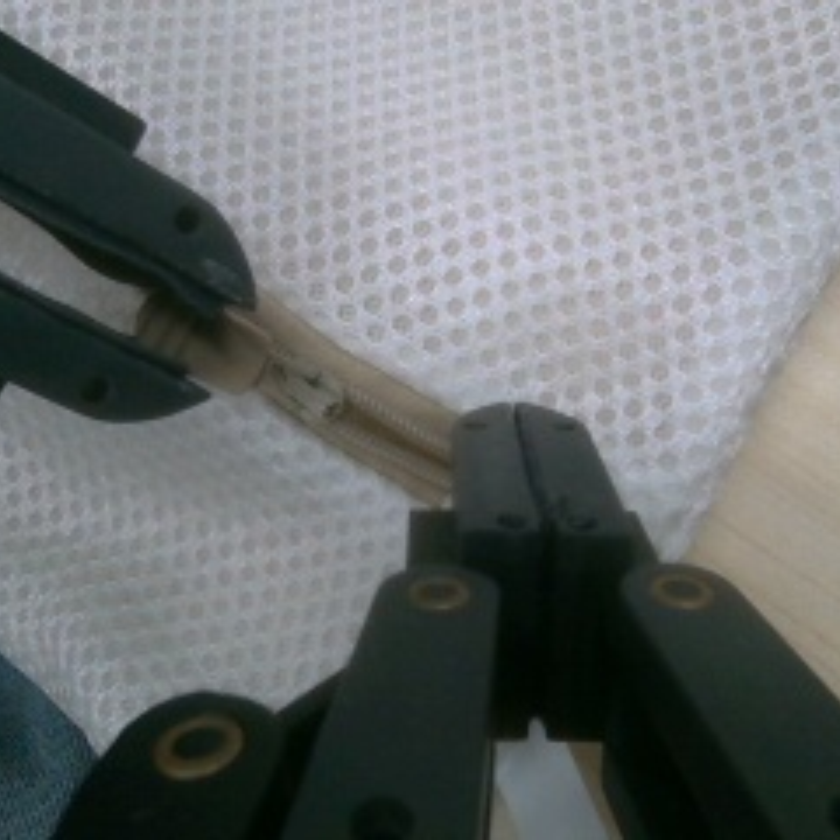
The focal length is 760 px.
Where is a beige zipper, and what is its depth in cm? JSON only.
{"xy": [260, 351], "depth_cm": 10.1}
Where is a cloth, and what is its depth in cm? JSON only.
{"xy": [544, 190], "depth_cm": 11.6}
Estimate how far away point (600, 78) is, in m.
0.118
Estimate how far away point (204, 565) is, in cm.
11.4
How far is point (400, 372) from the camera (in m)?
0.115
